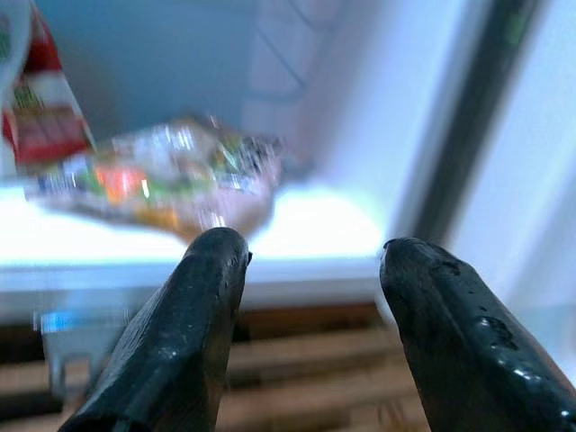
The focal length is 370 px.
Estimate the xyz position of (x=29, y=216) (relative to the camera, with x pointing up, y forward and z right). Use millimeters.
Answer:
(0, 214, -153)

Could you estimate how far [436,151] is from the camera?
0.19 meters

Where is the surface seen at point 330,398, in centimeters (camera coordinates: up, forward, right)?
(-9.2, 18.1, 2.2)

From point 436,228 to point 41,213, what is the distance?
231mm

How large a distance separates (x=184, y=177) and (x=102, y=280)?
0.270 feet

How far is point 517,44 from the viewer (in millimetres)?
152

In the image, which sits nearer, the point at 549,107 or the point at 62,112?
the point at 549,107

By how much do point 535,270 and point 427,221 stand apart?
0.07 meters

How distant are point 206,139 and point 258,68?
0.404 feet

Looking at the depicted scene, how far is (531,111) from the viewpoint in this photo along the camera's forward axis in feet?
0.47

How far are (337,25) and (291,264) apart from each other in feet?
0.66

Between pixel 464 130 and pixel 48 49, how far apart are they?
0.25 meters

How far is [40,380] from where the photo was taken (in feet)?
0.54

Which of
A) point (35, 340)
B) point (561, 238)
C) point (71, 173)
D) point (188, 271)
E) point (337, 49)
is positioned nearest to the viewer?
point (188, 271)

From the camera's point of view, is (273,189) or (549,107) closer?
(549,107)

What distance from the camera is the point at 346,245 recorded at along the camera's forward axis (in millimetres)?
245

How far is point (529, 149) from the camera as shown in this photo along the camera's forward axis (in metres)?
0.14

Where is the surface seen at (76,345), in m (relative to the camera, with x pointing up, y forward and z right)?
(-0.064, 0.180, -0.105)

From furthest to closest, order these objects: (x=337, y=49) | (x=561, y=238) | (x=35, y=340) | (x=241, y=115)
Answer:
(x=241, y=115), (x=337, y=49), (x=35, y=340), (x=561, y=238)

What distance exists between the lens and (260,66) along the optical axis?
0.35m

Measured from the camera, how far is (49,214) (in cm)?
21.9

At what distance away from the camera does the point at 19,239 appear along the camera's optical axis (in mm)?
194

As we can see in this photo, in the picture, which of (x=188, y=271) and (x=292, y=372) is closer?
(x=188, y=271)
